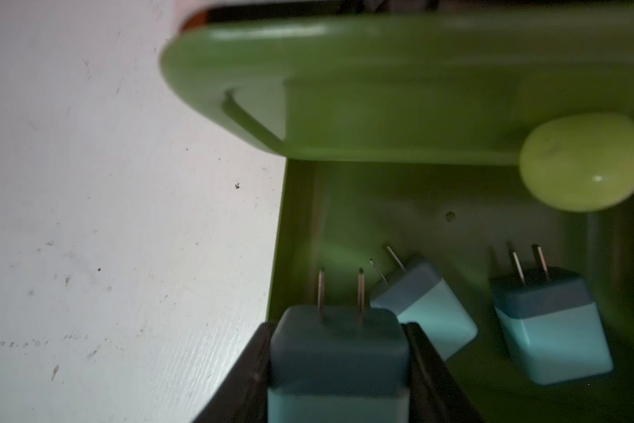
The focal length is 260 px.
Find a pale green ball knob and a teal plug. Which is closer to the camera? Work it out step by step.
Pale green ball knob: pixel (585, 156), depth ≈ 5.6 cm
Teal plug: pixel (543, 302), depth ≈ 13.2 cm
Depths: 5.6 < 13.2
Answer: pale green ball knob
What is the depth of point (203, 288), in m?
0.19
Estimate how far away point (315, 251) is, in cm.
17.5
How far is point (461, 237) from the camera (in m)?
0.17
